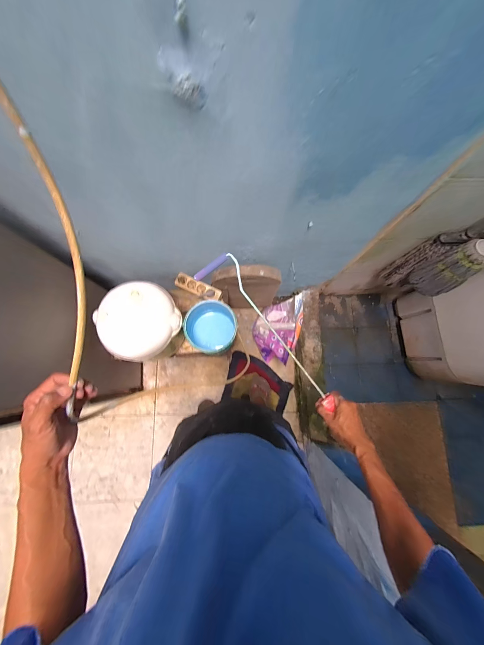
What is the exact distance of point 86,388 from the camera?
0.330m

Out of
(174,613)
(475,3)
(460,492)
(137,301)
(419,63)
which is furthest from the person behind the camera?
(460,492)

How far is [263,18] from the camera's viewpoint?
0.289 m

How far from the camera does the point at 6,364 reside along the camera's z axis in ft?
1.974

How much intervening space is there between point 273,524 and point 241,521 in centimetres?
3.7

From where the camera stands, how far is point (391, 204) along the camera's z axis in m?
0.600

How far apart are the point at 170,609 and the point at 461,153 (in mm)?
784

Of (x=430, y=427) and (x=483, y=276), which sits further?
(x=430, y=427)

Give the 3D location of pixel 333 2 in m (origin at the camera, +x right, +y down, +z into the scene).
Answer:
(0.107, -0.377, 0.281)

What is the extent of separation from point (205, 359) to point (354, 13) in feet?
4.110

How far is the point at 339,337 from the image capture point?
1332 millimetres

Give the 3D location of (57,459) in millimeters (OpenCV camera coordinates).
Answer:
(-242, 180, 313)

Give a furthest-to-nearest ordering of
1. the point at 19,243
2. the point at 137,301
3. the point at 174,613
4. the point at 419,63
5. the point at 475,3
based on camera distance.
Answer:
the point at 137,301, the point at 19,243, the point at 419,63, the point at 475,3, the point at 174,613

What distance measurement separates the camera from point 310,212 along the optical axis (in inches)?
25.20

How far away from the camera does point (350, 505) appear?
765 mm

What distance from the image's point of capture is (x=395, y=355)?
52.42 inches

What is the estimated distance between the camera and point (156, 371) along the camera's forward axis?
1.328 meters

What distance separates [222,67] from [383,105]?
257 millimetres

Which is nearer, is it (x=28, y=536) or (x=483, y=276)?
(x=28, y=536)

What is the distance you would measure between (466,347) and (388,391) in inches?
18.53

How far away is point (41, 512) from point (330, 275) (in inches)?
43.95

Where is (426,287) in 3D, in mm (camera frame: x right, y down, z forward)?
(633, -120, 823)

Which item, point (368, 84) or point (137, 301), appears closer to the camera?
point (368, 84)
